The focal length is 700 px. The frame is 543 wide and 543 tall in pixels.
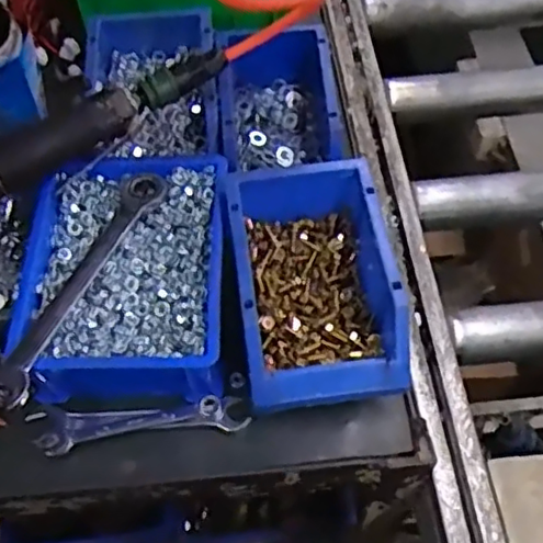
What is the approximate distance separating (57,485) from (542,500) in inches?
13.33

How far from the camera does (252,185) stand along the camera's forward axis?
1.804ft

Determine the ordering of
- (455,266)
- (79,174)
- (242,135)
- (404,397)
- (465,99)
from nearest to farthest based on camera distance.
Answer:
(404,397), (79,174), (242,135), (465,99), (455,266)

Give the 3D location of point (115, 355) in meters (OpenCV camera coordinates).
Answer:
(-0.108, 0.059, 0.480)

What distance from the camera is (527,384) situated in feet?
3.294

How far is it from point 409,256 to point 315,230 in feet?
0.292

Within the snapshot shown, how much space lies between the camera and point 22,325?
0.485 metres

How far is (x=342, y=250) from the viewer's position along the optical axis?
563mm

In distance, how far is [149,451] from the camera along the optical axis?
48.4cm

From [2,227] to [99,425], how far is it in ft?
0.634

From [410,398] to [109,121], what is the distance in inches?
12.25

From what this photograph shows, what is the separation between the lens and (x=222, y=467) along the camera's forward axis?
486 mm

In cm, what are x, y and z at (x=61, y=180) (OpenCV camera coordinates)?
(-16.3, -7.0, 55.3)

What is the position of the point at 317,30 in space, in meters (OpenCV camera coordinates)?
(0.040, -0.210, 0.641)

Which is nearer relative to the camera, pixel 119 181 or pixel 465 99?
pixel 119 181

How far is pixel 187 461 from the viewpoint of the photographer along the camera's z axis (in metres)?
0.483

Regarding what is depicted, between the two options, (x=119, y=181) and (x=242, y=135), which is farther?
(x=242, y=135)

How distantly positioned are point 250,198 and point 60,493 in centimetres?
26.0

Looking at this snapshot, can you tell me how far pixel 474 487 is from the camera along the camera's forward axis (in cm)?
48.5

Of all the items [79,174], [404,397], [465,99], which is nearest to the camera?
[404,397]

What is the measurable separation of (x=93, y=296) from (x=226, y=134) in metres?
0.173

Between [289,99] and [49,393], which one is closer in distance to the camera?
[49,393]

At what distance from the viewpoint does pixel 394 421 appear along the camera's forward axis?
1.645 ft
